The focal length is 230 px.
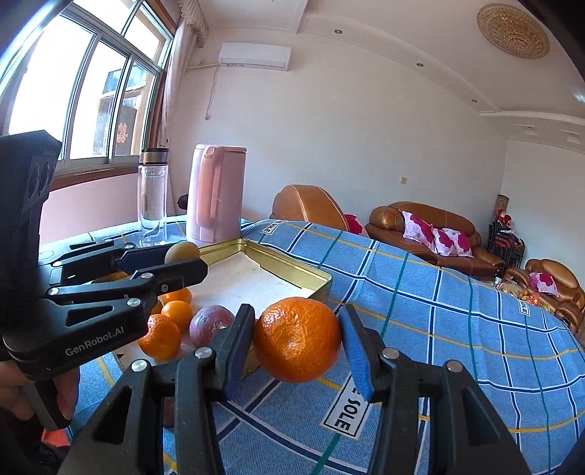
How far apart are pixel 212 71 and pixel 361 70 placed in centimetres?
179.5

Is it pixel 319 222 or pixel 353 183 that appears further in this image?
pixel 353 183

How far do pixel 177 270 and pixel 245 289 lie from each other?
0.685ft

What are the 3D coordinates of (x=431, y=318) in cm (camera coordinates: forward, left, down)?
(31.4, -22.8, 11.2)

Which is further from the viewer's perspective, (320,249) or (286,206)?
(286,206)

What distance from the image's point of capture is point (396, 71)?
2.04 m

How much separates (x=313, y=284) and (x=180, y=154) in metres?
2.56

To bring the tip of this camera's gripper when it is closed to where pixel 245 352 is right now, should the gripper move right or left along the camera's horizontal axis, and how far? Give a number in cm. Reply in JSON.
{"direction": "left", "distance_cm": 2.3}

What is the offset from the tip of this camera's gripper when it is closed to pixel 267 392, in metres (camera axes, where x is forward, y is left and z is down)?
(0.050, 0.027, 0.095)

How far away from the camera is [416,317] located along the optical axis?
319mm

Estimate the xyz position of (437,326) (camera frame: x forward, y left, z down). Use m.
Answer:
(0.296, -0.230, 0.121)

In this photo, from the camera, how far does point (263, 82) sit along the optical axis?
78.44 inches

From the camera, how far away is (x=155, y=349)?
6.37 inches

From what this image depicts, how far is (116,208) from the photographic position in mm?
1294

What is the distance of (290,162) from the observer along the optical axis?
7.865ft

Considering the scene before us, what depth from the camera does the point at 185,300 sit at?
0.25 meters

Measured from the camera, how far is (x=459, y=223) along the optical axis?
8.539 feet

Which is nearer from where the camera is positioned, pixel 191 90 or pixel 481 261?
pixel 191 90

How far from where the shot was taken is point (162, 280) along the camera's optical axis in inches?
4.60

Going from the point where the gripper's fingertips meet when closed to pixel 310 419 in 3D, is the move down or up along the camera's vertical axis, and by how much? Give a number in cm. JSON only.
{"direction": "down", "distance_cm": 10.9}

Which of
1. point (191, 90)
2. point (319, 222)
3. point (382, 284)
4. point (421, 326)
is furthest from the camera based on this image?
point (191, 90)

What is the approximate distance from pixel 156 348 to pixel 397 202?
9.859 feet

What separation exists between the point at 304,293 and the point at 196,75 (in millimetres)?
2821

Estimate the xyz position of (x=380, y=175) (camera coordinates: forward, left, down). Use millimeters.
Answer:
(2563, -1064, -960)

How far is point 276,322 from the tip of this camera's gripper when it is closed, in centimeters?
2.8

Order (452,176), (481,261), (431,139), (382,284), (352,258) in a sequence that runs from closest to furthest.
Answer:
(382,284), (352,258), (481,261), (431,139), (452,176)

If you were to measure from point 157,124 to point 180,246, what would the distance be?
7.746ft
